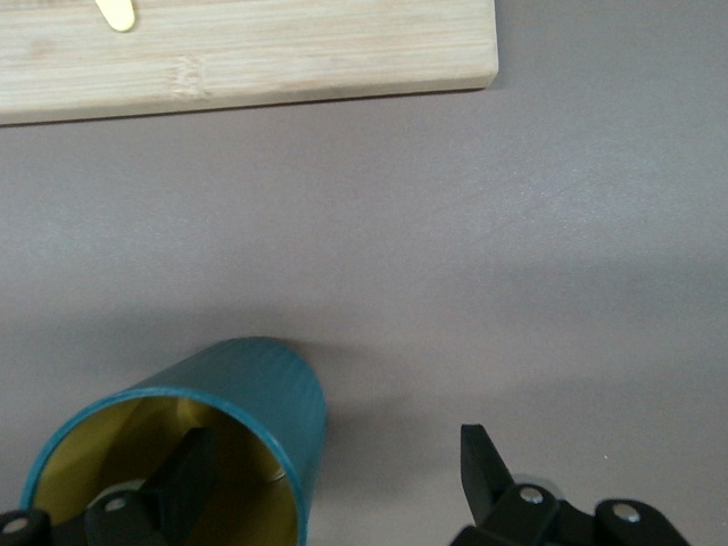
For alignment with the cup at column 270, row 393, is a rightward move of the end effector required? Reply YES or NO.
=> NO
